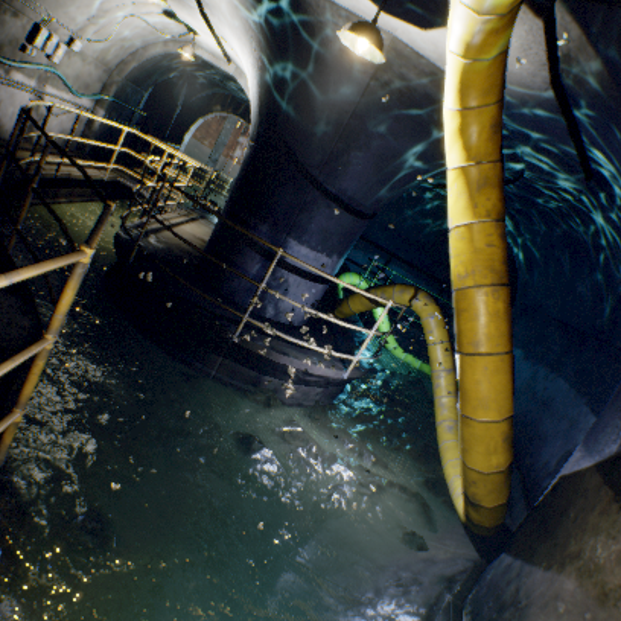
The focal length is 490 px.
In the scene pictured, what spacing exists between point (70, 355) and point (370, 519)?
13.2 feet

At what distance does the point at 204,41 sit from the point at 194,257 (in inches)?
217

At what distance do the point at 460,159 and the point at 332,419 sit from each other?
15.7ft

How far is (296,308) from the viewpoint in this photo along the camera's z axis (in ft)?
26.1

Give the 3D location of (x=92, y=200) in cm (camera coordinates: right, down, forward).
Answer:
(-542, -271, 1204)

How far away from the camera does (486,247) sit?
12.2ft

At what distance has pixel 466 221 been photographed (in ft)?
12.4

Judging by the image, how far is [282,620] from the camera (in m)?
3.61

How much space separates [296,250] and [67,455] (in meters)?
4.34

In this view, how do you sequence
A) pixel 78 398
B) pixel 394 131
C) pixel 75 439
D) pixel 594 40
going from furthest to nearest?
1. pixel 394 131
2. pixel 78 398
3. pixel 75 439
4. pixel 594 40

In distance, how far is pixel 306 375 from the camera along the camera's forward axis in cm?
682

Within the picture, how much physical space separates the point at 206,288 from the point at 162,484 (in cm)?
358

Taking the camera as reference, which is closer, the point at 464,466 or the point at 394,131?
the point at 464,466

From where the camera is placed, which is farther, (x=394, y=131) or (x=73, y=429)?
(x=394, y=131)

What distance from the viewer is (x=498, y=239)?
3739 mm

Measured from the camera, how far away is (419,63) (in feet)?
17.9

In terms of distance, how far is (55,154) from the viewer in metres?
11.1

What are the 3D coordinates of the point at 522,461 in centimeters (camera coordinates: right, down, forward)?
(365, 263, 840)

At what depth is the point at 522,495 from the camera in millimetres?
7186

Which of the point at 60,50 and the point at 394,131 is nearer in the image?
the point at 394,131

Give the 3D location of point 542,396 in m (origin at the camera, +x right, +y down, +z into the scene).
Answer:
(4.34, 1.63, 9.17)

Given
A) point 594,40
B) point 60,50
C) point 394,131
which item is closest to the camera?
point 594,40

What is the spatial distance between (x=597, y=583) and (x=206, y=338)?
4947mm
